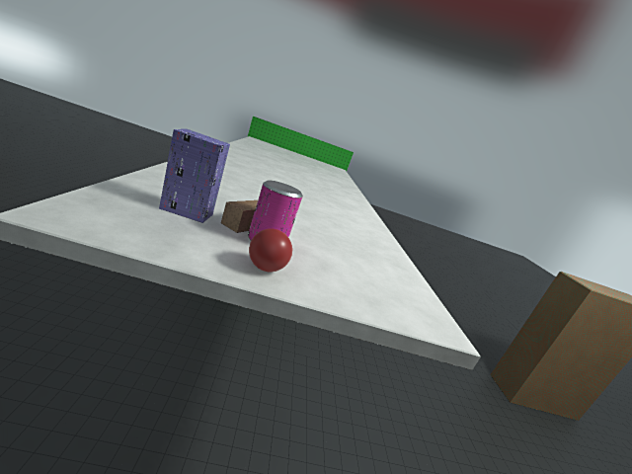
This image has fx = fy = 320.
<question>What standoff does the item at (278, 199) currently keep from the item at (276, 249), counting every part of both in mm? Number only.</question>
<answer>38</answer>
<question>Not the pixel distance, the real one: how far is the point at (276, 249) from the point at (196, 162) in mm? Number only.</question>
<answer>224</answer>
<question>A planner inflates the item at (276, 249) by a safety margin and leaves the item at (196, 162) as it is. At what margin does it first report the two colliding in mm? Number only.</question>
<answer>133</answer>
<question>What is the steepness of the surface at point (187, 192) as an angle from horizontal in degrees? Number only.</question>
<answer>90</answer>
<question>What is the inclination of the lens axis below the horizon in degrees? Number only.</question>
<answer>19</answer>
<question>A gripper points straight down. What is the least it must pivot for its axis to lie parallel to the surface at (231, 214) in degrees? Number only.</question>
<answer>0</answer>
